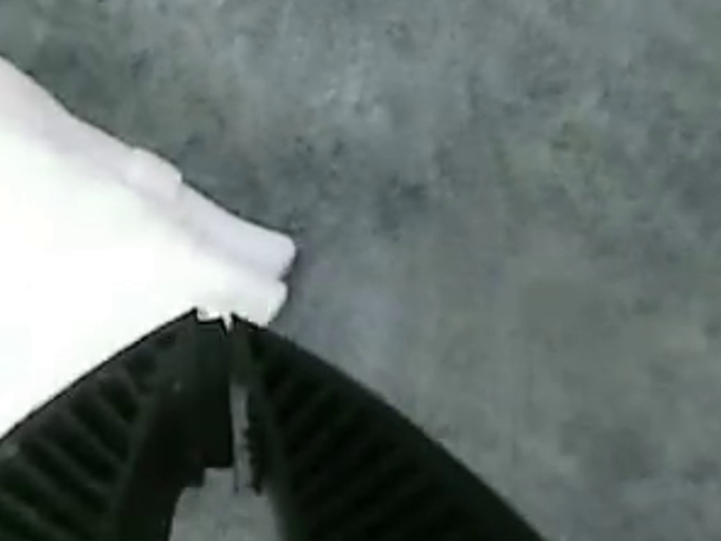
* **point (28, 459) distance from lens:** 0.10 m
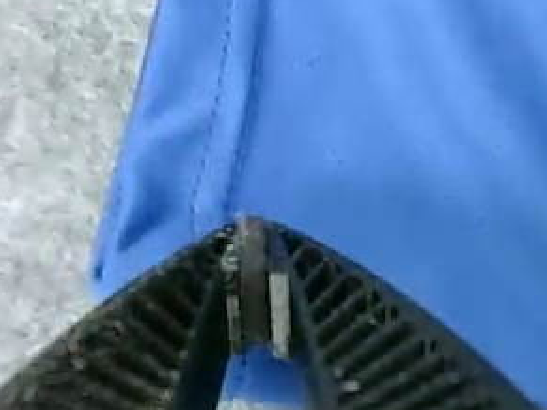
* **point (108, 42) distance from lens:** 0.15 m
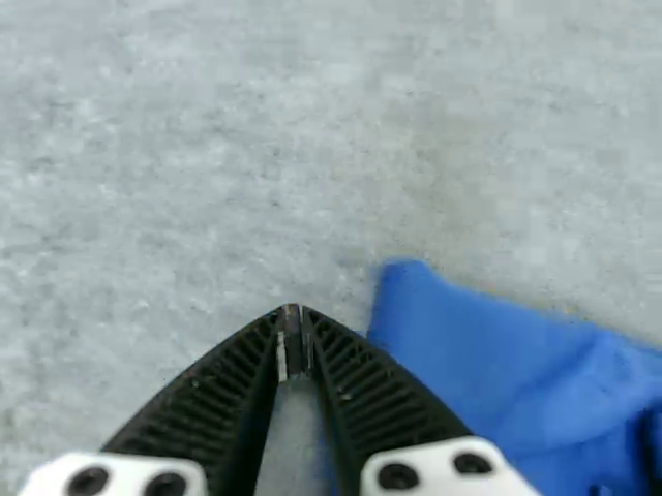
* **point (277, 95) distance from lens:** 0.13 m
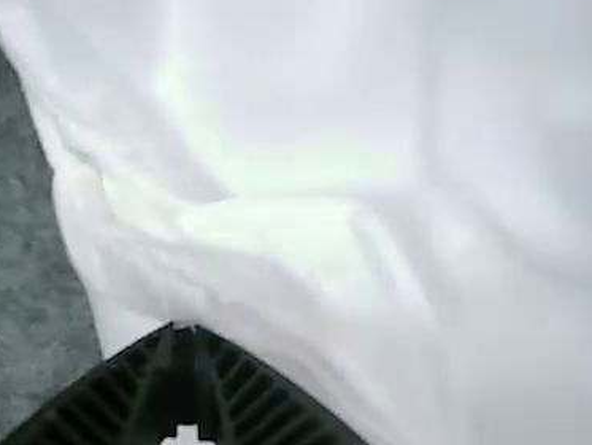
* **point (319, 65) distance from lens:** 0.14 m
